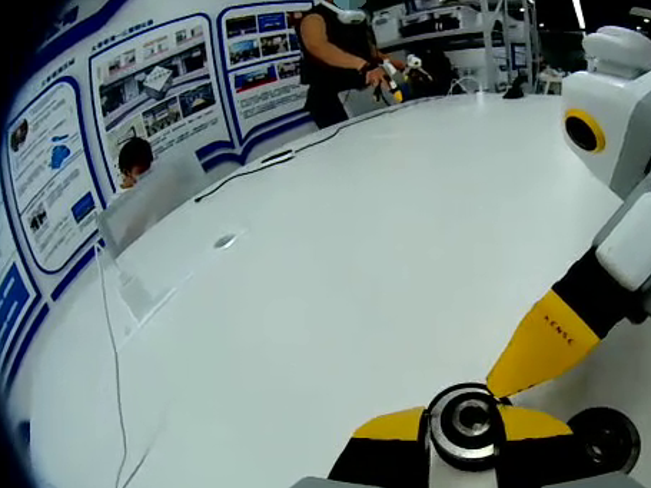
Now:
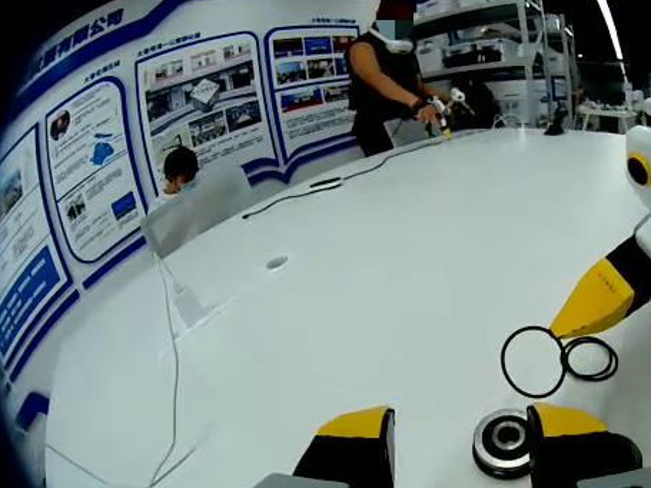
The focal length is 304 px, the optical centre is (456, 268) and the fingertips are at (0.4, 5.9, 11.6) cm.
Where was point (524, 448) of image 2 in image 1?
[489, 437]
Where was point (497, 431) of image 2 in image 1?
[458, 412]
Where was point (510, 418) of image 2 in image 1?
[473, 396]
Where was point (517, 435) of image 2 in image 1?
[482, 418]
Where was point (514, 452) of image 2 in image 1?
[478, 440]
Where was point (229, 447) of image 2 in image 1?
[180, 446]
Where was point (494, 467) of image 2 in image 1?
[457, 457]
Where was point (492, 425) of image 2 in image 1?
[453, 405]
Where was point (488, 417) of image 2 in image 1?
[448, 394]
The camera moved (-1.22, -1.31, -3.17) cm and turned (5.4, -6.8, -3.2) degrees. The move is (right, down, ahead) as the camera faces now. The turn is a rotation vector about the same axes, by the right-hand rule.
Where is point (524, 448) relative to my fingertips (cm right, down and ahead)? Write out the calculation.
Match in image 1: (489, 437)
Lens distortion: too large to triangulate
Estimated depth ≈ 14.8 cm
Right of the camera ≈ 3.8 cm
Down from the camera ≈ 10.3 cm
From the fingertips = (right, down, depth) - fingertips = (3.8, 10.3, 14.8) - (0.4, 5.9, 11.6) = (3.4, 4.4, 3.2) cm
Between the fingers? no
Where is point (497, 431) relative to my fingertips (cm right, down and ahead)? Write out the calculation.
Match in image 1: (458, 412)
Lens distortion: too large to triangulate
Estimated depth ≈ 16.0 cm
Right of the camera ≈ 2.4 cm
Down from the camera ≈ 9.6 cm
From the fingertips = (right, down, depth) - fingertips = (2.4, 9.6, 16.0) - (0.4, 5.9, 11.6) = (2.0, 3.7, 4.4) cm
Between the fingers? no
